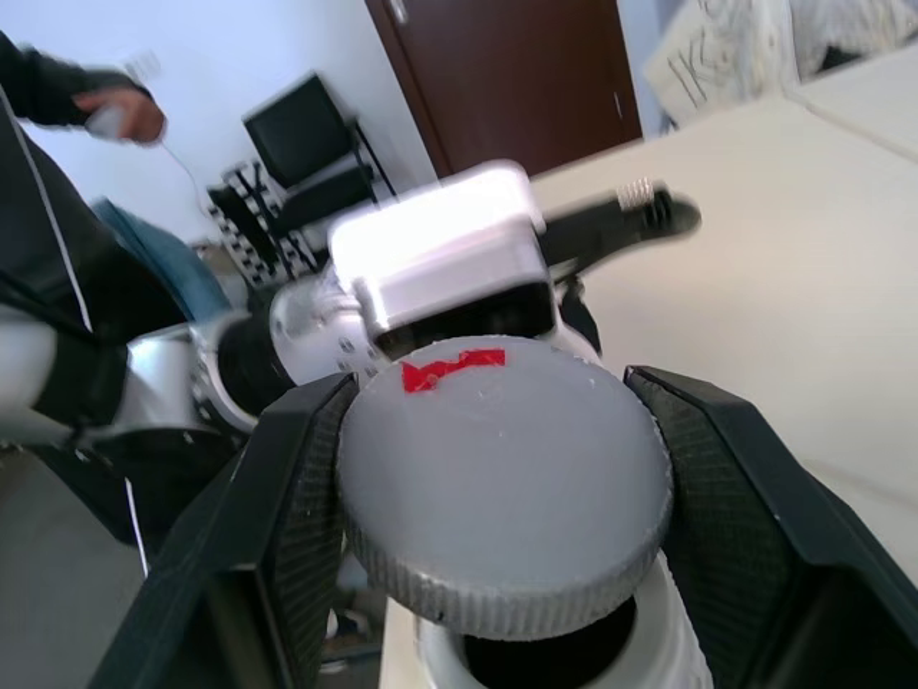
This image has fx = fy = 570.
For moving the red strip to the grey lid, state the direction in the image: up or down.
(A) up
(B) down
(B) down
Is the grey lid too wide for gripper fingers that max out at 0.9 inches?
(A) No
(B) Yes
(B) Yes
